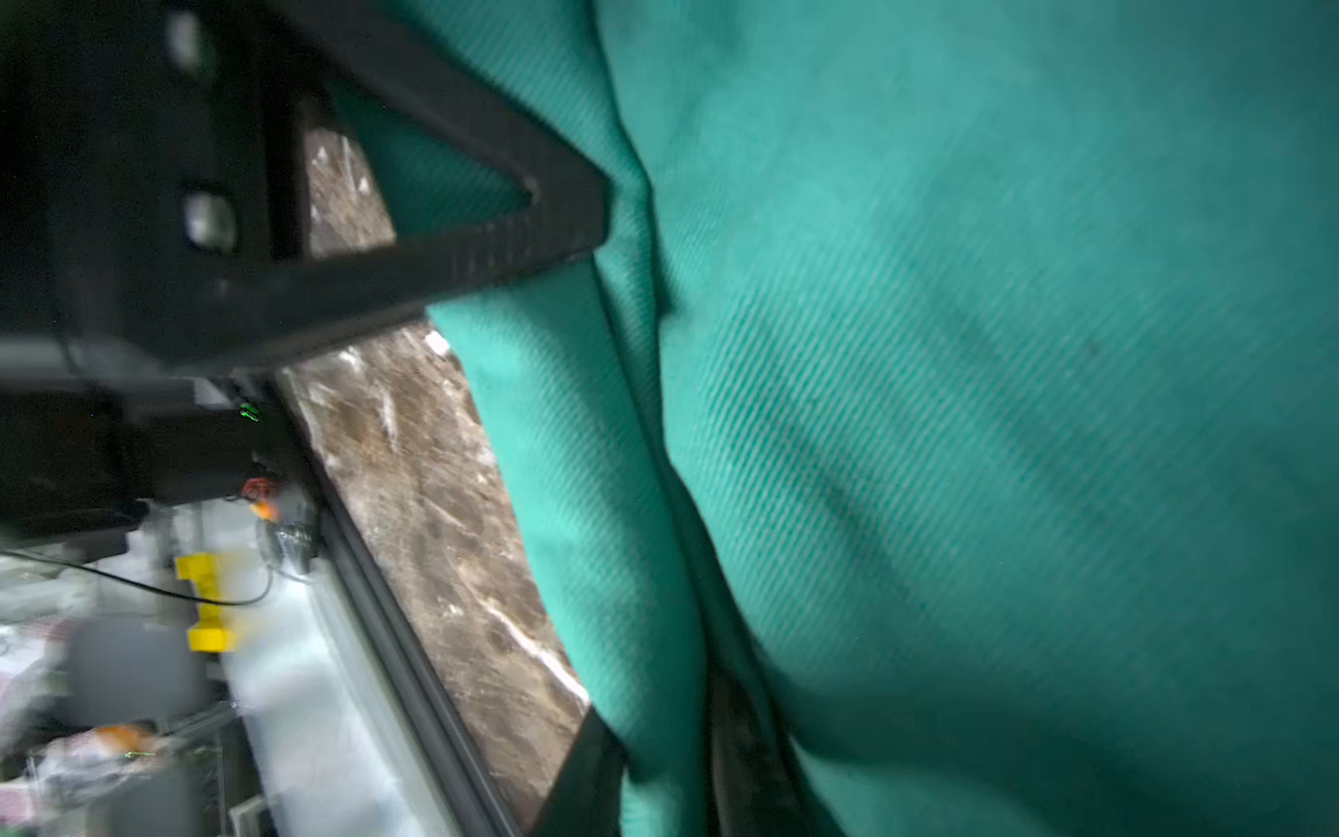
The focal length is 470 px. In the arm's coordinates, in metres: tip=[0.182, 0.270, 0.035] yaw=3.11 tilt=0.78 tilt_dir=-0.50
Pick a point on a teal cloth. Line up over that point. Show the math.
Teal cloth: pixel (913, 416)
Where the gripper would land: (750, 626)
Gap right in the image ~ 0.041 m
Gap up in the image ~ 0.056 m
Image right, in the arm's axes = (cos(yaw), sin(yaw)) = (cos(3.11), sin(3.11)) = (-1.000, 0.032)
Image up, in the arm's axes = (-sin(yaw), cos(yaw)) = (-0.032, -1.000)
Move = gap right * image right + gap up * image up = 0.041 * (-1.000, 0.032) + 0.056 * (-0.032, -1.000) = (-0.043, -0.055) m
Target = tip + move = (0.182, 0.270) + (-0.043, -0.055) = (0.139, 0.215) m
Length of the move = sqrt((-0.043)**2 + (-0.055)**2) = 0.070 m
Lined up to begin with (within 0.02 m)? 0.070 >= 0.02, so no
